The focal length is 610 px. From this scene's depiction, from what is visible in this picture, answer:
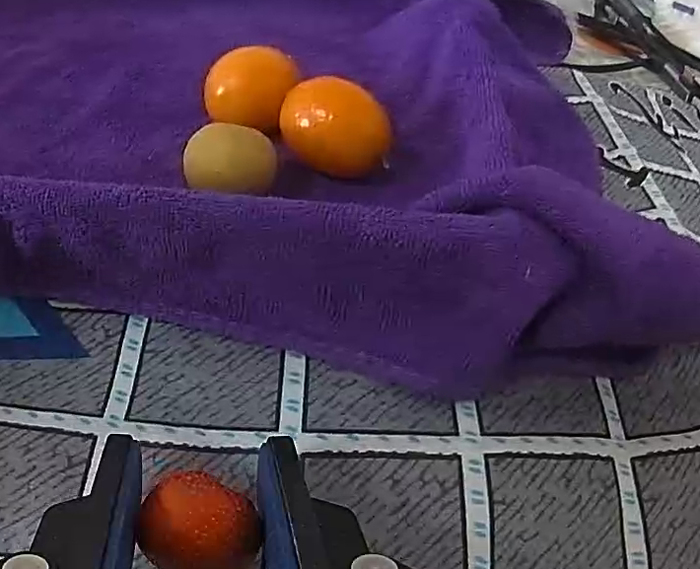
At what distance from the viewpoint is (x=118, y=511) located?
0.279ft

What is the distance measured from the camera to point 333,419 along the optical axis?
0.458ft

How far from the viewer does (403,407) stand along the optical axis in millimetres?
144

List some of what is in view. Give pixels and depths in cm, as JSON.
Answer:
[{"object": "checked cover", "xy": [583, 517], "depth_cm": 12.8}, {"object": "purple towel", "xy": [90, 221], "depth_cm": 13.7}]

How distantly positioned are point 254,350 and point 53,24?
234 mm

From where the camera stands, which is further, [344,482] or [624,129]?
[624,129]

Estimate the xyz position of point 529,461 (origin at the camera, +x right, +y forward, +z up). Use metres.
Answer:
(0.044, 0.136, -0.040)

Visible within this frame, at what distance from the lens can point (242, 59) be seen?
7.56 inches

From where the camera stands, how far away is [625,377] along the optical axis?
15.6 cm

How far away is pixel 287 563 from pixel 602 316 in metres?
0.093

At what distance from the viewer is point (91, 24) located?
271 millimetres

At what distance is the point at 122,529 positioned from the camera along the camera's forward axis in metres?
0.081

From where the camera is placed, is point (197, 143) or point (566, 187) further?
point (197, 143)

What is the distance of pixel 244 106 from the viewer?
19.1cm

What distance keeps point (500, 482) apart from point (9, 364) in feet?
0.417

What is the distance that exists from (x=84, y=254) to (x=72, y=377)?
0.032 metres

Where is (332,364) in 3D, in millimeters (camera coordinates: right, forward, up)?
(-4, 150, -20)

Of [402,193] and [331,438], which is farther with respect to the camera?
[402,193]
